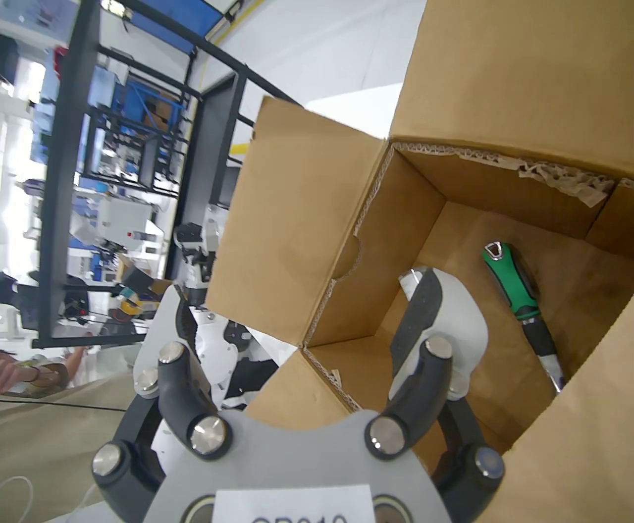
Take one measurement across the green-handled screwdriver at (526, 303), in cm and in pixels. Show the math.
Actual size ≈ 14.0 cm
Edges: (493, 241), (561, 367)
Size in the image = √((561 - 493)² + (367 - 241)²) = 143 px
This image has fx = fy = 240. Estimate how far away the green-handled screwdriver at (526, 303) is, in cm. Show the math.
Distance from the camera = focal length × actual size / size in the image = 240 × 14.0 / 143 = 23.5 cm
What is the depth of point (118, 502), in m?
0.062
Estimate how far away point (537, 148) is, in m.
0.131
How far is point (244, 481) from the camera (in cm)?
5.9
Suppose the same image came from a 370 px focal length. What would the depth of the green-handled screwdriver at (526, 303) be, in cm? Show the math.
Distance from the camera = focal length × actual size / size in the image = 370 × 14.0 / 143 = 36.2 cm
